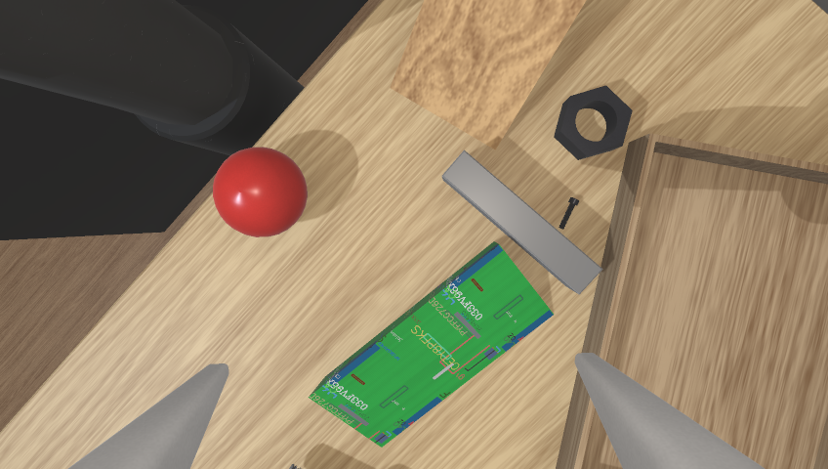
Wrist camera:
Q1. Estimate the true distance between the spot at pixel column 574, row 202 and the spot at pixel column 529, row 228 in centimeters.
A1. 4.7

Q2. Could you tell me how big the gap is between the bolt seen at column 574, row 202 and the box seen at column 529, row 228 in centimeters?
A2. 0.5

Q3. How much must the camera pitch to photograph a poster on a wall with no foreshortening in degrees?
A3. 85

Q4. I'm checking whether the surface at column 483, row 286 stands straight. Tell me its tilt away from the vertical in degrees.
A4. 59

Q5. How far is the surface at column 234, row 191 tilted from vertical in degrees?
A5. 82

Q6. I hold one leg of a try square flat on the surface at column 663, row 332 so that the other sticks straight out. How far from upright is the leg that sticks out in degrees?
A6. 0

